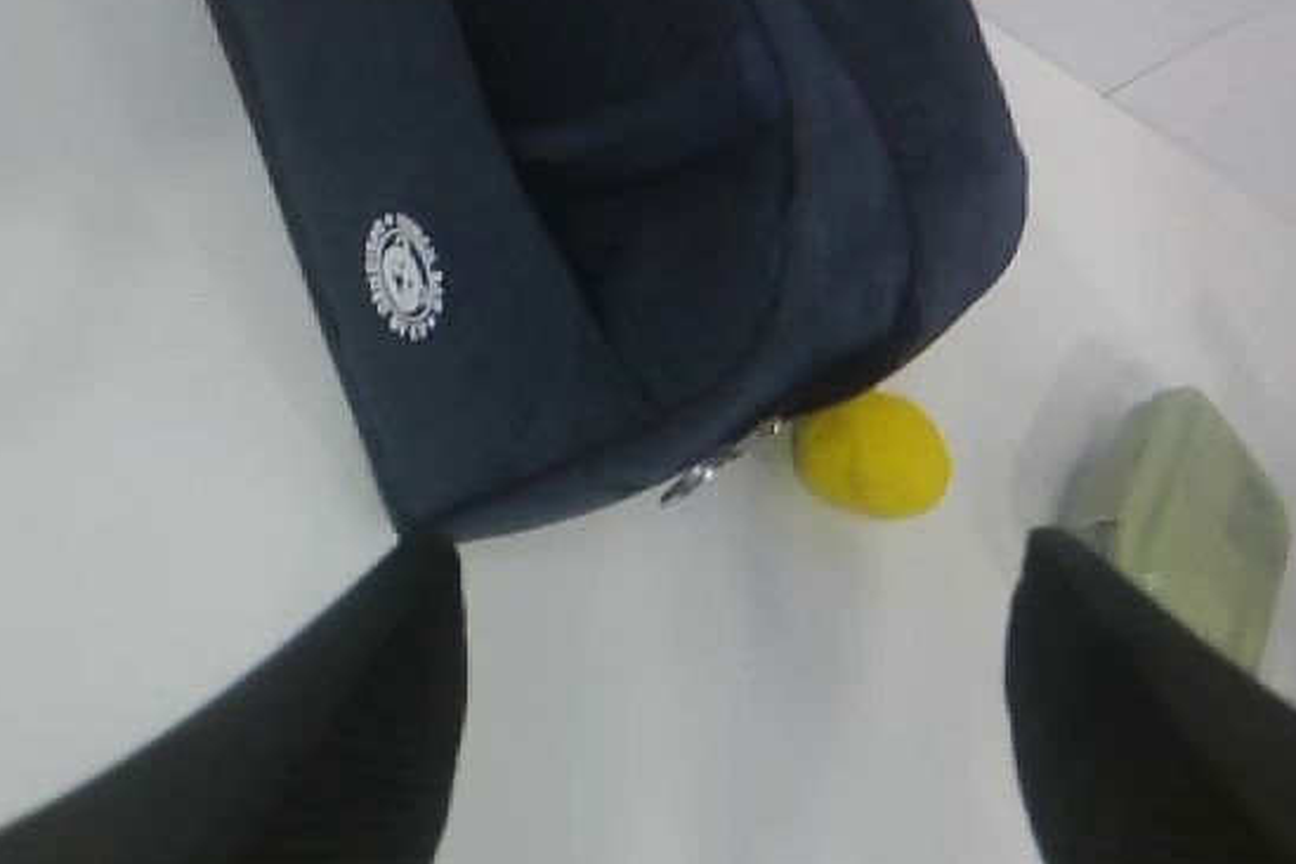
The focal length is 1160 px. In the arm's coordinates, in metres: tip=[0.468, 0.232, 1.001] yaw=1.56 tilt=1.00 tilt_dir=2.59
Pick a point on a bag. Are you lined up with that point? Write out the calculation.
Bag: pixel (648, 133)
Where the gripper would land if lowered vertically: (115, 749)
Offset right in the picture ~ 0.040 m
Offset up in the picture ~ 0.116 m
Picture right, in the arm's axes = (cos(yaw), sin(yaw)) = (cos(1.56), sin(1.56)) = (0.011, 1.000)
Picture up, in the arm's axes = (-sin(yaw), cos(yaw)) = (-1.000, 0.011)
Move = offset right * picture right + offset up * picture up = 0.040 * (0.011, 1.000) + 0.116 * (-1.000, 0.011) = (-0.116, 0.041) m
Goal = tip + move = (0.468, 0.232) + (-0.116, 0.041) = (0.352, 0.273) m
Length of the move = sqrt((-0.116)**2 + 0.041**2) = 0.123 m
Lined up (within 0.02 m)? 0.123 >= 0.02, so no
